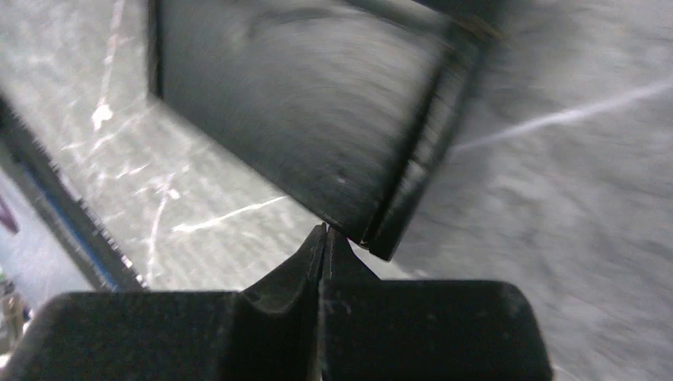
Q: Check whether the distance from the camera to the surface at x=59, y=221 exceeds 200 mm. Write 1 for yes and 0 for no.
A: 1
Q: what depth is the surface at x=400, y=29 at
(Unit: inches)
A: 5
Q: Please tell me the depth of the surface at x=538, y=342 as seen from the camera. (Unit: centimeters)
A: 3
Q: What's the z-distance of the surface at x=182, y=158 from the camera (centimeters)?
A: 21
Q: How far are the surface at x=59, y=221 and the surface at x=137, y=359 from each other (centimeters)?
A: 44
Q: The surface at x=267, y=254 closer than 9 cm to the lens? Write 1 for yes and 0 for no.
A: 0
